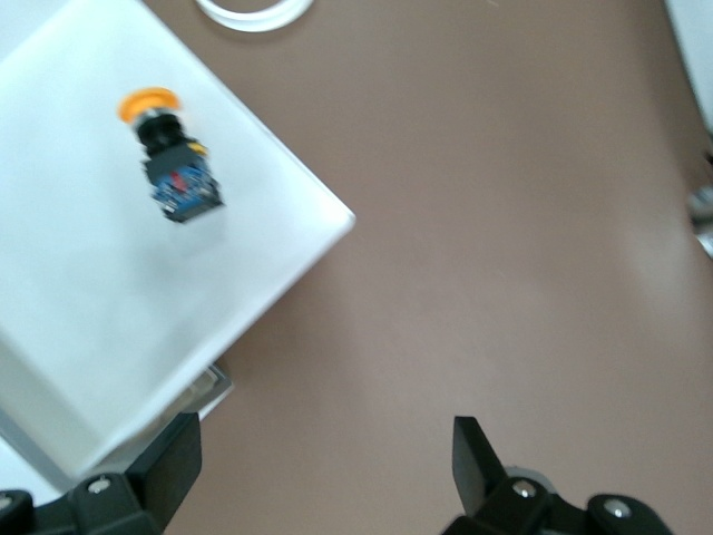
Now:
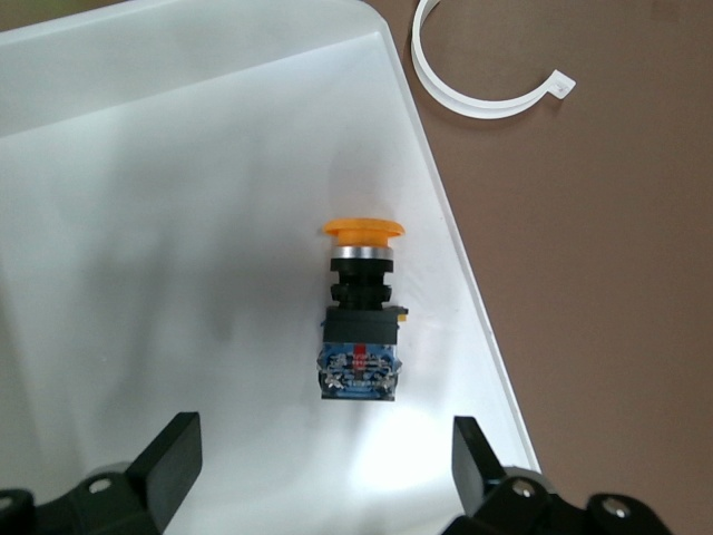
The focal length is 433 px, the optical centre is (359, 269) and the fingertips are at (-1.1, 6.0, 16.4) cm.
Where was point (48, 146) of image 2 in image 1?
out of view
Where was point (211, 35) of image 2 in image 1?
out of view
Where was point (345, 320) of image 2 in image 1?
[157, 163]
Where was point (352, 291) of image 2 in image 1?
[153, 144]
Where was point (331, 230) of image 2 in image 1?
[122, 113]
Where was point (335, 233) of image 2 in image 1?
[126, 114]
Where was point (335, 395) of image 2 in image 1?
[177, 214]
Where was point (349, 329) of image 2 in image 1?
[162, 167]
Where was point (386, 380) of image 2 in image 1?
[203, 188]
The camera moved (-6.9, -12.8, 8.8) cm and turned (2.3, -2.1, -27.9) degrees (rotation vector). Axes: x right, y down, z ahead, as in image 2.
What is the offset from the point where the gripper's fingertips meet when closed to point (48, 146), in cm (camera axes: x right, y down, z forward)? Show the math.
Match in image 1: out of view, so can't triangulate
Estimated depth: about 22.2 cm
Right of the camera: about -16.2 cm
Down from the camera: about -6.4 cm
From the fingertips = (right, down, depth) - fingertips = (-16.2, -6.4, 22.2) - (-1.1, 6.0, 16.4) = (-15.1, -12.4, 5.8) cm
Would the fingertips close on that exact spot? no
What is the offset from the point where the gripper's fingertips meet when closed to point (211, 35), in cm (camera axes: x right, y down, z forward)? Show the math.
Match in image 1: out of view, so can't triangulate
Estimated depth: about 20.6 cm
Right of the camera: about -7.1 cm
Down from the camera: about -11.3 cm
From the fingertips = (right, down, depth) - fingertips = (-7.1, -11.3, 20.6) - (-1.1, 6.0, 16.4) = (-6.0, -17.3, 4.2) cm
Would the fingertips close on that exact spot? no
